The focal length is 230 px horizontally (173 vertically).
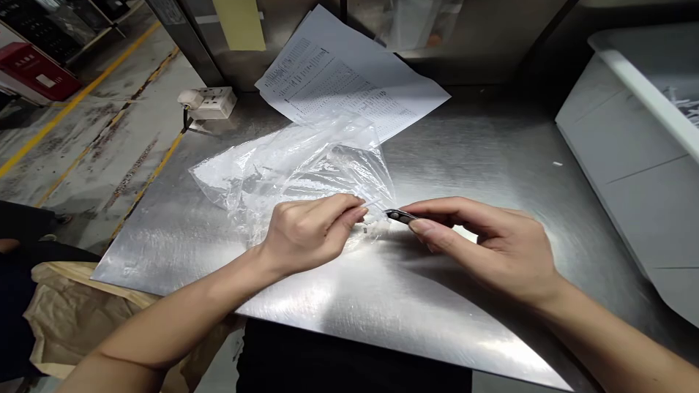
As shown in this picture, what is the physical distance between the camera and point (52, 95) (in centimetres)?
144.0

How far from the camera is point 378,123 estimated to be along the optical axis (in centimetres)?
42.7

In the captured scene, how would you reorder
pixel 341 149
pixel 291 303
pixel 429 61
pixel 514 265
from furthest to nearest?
pixel 429 61, pixel 341 149, pixel 291 303, pixel 514 265

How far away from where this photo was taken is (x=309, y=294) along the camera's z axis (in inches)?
11.22

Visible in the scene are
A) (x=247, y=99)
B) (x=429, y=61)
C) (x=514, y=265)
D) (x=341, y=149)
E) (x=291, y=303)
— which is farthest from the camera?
(x=247, y=99)

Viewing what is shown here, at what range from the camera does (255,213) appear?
32.4cm

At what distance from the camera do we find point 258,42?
340 mm

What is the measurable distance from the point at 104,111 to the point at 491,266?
2.884 meters

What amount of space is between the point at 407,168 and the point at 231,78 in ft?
1.497

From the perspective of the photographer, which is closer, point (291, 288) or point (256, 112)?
point (291, 288)

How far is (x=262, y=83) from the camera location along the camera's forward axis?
1.337 feet

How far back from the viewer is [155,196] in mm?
338

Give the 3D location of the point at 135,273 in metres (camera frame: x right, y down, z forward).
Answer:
(-0.314, 0.153, 0.279)

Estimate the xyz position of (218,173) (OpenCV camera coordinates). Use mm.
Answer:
(-231, -53, 359)

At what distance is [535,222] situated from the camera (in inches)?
8.31

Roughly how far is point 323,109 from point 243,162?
0.202m

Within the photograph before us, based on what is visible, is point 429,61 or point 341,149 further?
point 429,61

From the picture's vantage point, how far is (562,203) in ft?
1.190

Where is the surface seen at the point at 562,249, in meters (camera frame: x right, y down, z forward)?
(0.234, 0.079, 0.332)

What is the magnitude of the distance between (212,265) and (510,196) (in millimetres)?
427

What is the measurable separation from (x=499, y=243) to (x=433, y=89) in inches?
14.26

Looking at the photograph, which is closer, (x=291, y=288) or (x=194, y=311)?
(x=194, y=311)

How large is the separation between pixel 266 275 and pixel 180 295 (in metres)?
0.110
